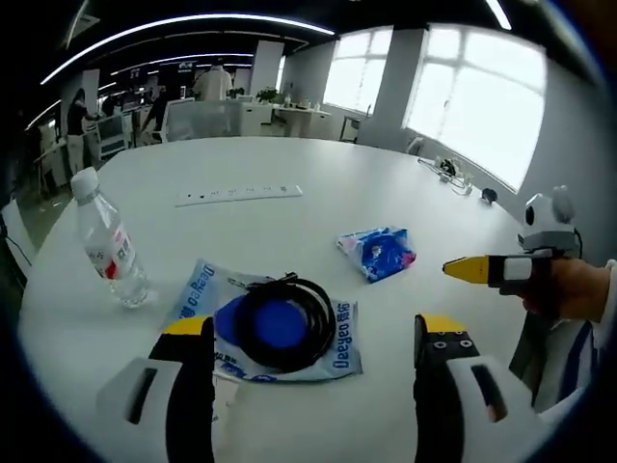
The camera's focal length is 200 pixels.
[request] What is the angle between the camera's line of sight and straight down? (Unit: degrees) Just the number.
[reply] 53
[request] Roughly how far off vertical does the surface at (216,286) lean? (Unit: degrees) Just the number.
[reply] 74
